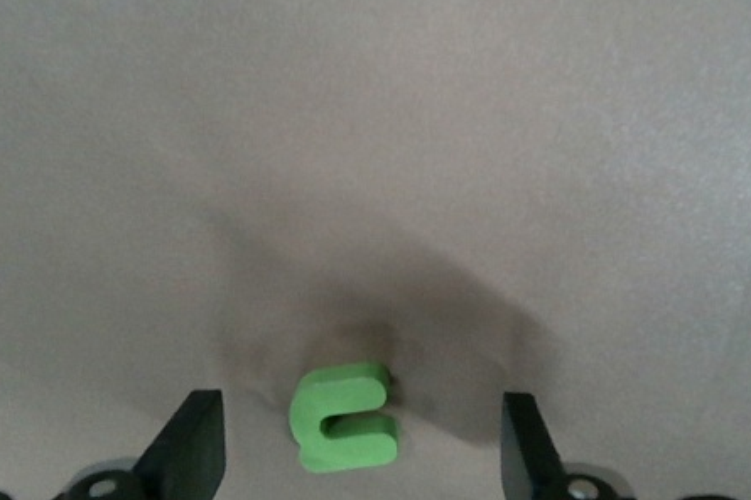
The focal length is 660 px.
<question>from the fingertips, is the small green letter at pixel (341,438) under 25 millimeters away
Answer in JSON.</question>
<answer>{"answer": true}</answer>
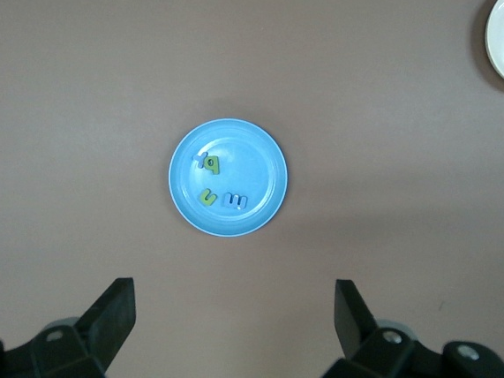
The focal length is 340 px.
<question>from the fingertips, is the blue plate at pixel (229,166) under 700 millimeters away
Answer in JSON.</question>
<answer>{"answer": true}</answer>
